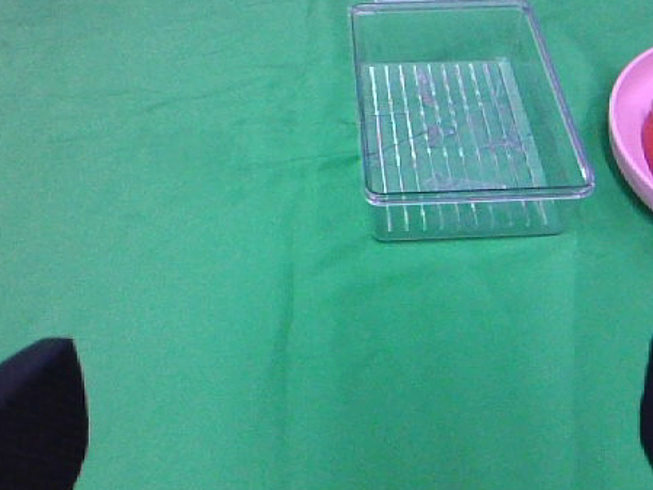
How much farther off is the spot at pixel (151, 140) than the spot at pixel (304, 466) in centimeters?
Answer:
roughly 13.9 cm
Tell me if the spot at pixel (455, 256) is farther away than the spot at pixel (637, 31). Return a boolean.
Answer:
false
In this image, which is closer: the spot at pixel (519, 457) or the spot at pixel (419, 256)?
Answer:
the spot at pixel (519, 457)
